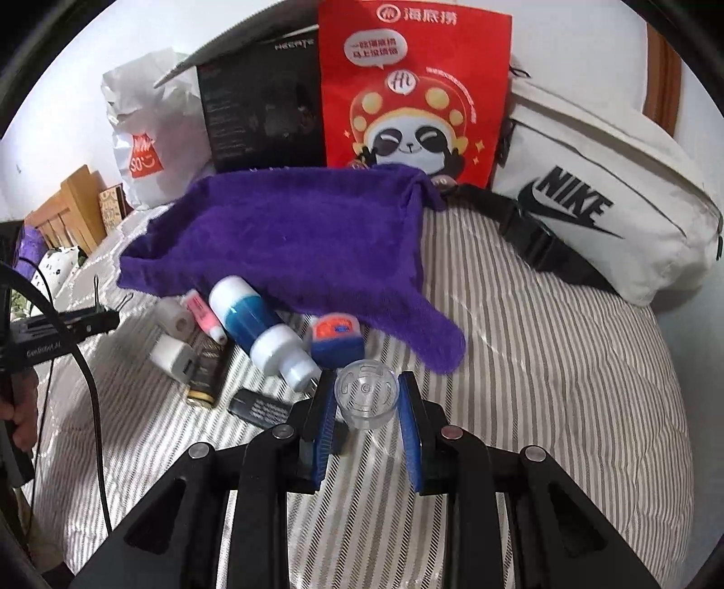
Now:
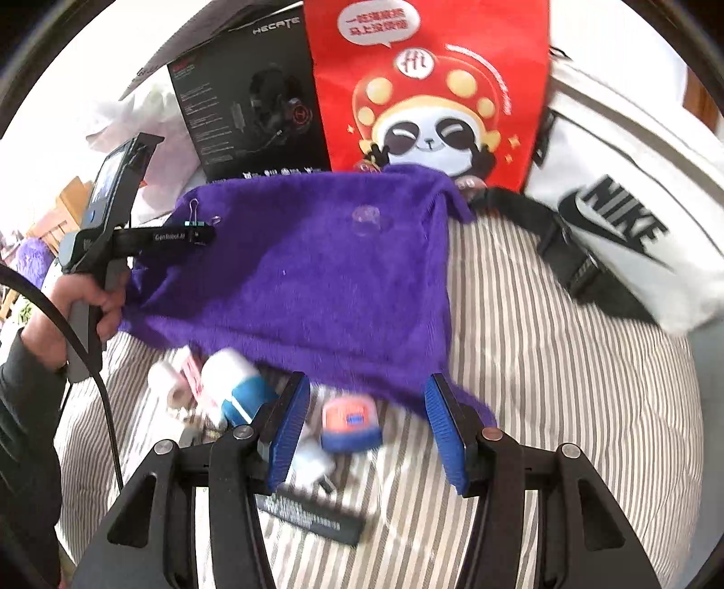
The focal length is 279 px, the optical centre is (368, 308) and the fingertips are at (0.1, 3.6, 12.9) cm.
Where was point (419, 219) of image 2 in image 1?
[399, 203]
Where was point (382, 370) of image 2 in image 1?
[365, 290]
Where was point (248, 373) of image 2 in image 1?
[248, 292]
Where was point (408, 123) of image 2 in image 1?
[393, 130]
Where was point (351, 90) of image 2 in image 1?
[349, 102]
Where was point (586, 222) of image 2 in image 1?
[541, 207]
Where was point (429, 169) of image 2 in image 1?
[409, 167]
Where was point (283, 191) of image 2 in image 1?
[284, 181]
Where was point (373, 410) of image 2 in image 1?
[357, 326]
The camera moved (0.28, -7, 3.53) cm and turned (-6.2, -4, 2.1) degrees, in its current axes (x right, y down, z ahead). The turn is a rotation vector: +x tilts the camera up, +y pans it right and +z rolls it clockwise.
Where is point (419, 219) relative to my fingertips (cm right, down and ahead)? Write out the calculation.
Same point in image 1: (399, 203)
Lens distortion: small
Without the rotation = (399, 203) rotated by (6.2, 4, -2.1) degrees = (416, 164)
Disparity in y = 164 - 219 = -55 px
Pixels from centre = 164 - 308 = -144 px
Depth = (focal length * move down - pixels from centre * move ahead) / disparity = (279 * (-7) - (-144) * 3.53) / (-55) = (-1953 - (-508.32)) / (-55) = -1444.68 / (-55) = 26.3 cm
Right of the camera ≈ 5.1 cm
Down from the camera ≈ -8.8 cm
Offset = (right, down, depth) - fingertips = (5.1, -8.8, 26.3) - (0.1, 3.6, 12.9) = (5.0, -12.4, 13.4) cm
Between the fingers? no
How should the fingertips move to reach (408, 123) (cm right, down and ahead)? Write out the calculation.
Same point in image 1: (393, 130)
Lens distortion: too large to triangulate
Depth by eye ≈ 23.1 cm
Right of the camera ≈ 4.0 cm
Down from the camera ≈ -18.3 cm
Offset = (right, down, depth) - fingertips = (4.0, -18.3, 23.1) - (0.1, 3.6, 12.9) = (3.9, -21.9, 10.2) cm
Between the fingers? no
